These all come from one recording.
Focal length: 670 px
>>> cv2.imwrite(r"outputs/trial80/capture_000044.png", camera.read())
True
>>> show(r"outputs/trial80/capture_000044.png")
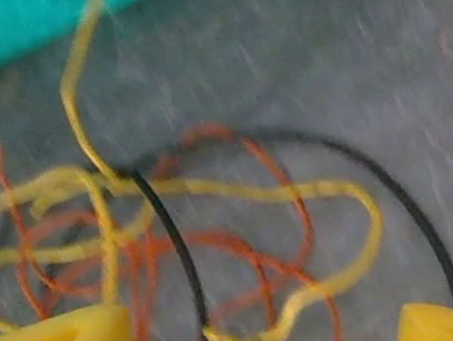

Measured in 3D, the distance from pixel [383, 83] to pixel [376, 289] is 68 millimetres.
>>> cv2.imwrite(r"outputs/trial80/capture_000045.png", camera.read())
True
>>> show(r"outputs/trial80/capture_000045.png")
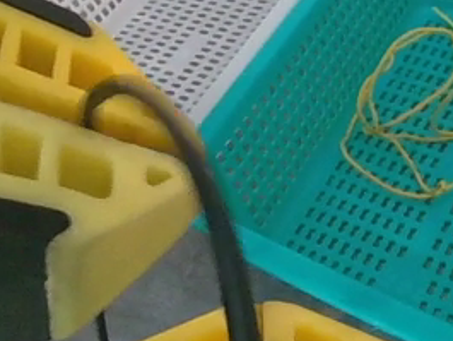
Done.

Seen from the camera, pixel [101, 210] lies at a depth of 117 millimetres.
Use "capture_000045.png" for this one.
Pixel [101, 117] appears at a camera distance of 130 millimetres.
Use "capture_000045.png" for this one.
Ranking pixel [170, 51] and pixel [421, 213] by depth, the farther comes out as pixel [170, 51].
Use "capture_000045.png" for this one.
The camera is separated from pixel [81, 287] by 122 millimetres.
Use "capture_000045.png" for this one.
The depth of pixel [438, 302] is 428 millimetres.
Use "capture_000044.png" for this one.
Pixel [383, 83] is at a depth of 225 millimetres.
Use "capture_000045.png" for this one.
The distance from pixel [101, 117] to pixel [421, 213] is 376 millimetres.
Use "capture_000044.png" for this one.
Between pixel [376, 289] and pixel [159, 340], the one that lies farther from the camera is pixel [159, 340].
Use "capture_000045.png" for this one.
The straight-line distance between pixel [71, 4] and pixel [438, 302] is 415 millimetres.
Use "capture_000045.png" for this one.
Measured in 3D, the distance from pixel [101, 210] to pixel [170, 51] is 516 millimetres.
